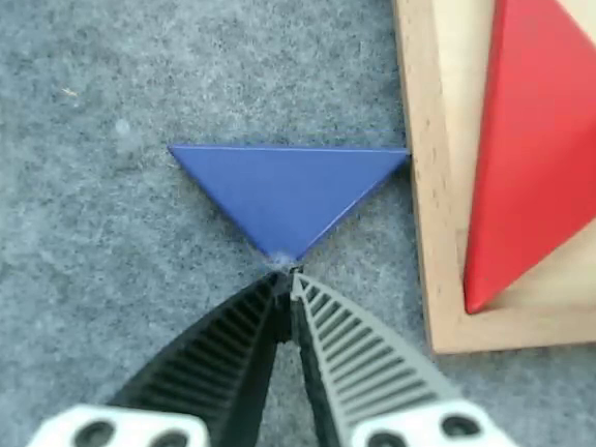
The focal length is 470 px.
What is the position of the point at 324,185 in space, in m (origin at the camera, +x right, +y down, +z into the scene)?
(0.007, -0.010, 0.119)

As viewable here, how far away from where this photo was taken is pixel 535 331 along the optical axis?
11.6 centimetres

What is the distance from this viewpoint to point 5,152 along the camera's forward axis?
132 mm

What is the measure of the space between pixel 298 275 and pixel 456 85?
0.216 ft

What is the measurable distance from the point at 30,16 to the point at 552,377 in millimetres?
173

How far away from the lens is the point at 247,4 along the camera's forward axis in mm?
129

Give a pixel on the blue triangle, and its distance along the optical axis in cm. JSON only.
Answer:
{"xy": [286, 188], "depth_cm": 12.4}

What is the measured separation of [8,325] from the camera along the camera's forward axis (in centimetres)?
13.2

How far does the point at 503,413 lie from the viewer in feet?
0.40

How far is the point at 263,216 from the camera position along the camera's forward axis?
0.12 metres

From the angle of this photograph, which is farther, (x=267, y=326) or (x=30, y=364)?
(x=30, y=364)

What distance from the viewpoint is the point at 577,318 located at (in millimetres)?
116

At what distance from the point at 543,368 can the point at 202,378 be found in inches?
3.51

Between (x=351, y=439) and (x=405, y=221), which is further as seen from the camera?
(x=405, y=221)

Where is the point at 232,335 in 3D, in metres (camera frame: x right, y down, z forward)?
(-0.014, 0.024, 0.100)

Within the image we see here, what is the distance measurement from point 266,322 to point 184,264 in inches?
1.35

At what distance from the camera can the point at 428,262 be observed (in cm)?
11.9
